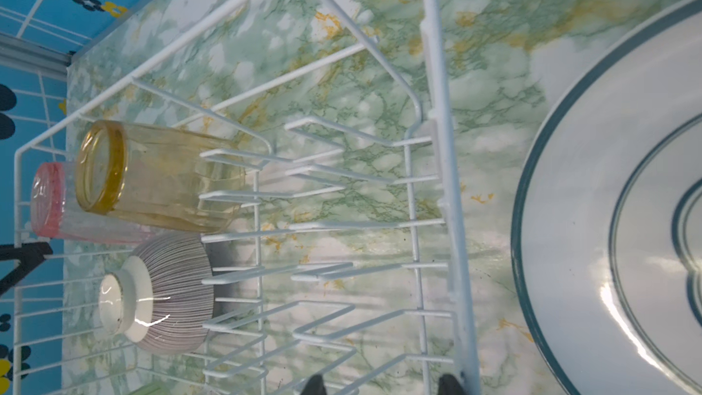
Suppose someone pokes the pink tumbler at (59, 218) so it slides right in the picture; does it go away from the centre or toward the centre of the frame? toward the centre
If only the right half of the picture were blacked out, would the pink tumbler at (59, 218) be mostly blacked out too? no
